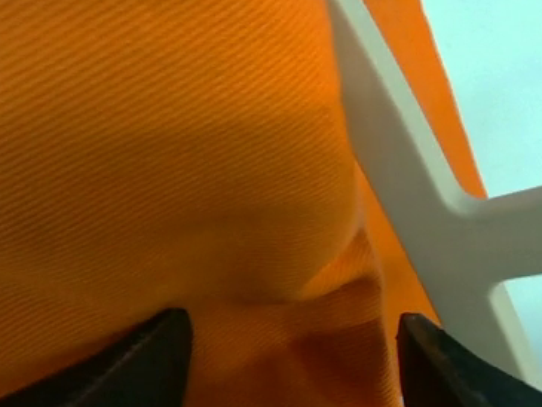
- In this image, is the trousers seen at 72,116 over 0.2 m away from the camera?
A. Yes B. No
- B.
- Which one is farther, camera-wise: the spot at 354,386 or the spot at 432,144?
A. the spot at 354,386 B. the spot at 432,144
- A.
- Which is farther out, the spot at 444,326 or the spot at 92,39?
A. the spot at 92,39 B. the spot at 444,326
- B.
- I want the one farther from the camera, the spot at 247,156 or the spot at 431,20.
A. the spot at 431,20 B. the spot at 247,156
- A.
